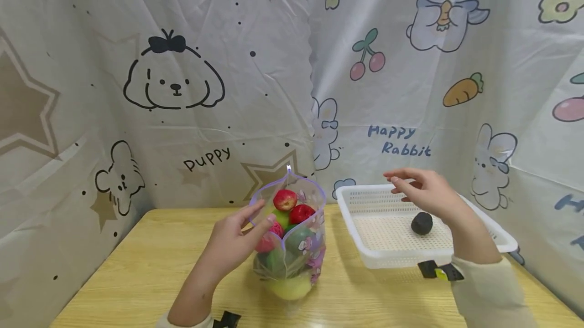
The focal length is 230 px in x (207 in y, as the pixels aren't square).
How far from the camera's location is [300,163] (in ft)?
2.224

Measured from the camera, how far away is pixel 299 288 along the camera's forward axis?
44.4 cm

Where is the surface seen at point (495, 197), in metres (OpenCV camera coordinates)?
(0.516, 0.097, 0.590)

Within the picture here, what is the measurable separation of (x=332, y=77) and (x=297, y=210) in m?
0.386

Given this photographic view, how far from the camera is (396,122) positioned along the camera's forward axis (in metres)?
0.689

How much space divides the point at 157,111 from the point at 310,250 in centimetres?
53.0

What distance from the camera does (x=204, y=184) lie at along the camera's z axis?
27.32 inches

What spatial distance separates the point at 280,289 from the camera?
0.444 m

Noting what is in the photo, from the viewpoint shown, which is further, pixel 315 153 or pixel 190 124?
pixel 315 153

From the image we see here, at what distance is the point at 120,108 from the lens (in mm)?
574

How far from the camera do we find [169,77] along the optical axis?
1.795 ft

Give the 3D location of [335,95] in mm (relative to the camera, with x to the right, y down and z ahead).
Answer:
(102, -206, 613)

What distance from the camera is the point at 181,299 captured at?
27.0 centimetres

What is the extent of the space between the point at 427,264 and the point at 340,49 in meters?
0.543

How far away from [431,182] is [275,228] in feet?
0.953

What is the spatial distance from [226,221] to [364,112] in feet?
1.728

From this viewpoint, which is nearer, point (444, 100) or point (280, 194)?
point (280, 194)

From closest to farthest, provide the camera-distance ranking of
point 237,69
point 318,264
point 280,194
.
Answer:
point 318,264 < point 280,194 < point 237,69

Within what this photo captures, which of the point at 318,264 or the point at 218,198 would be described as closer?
the point at 318,264

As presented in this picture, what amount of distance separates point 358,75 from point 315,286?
582 millimetres

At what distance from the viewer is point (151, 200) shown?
736 millimetres

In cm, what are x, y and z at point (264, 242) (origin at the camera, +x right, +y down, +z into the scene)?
(-6.3, 16.6, 43.1)

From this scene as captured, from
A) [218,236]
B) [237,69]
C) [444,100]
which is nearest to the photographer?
[218,236]
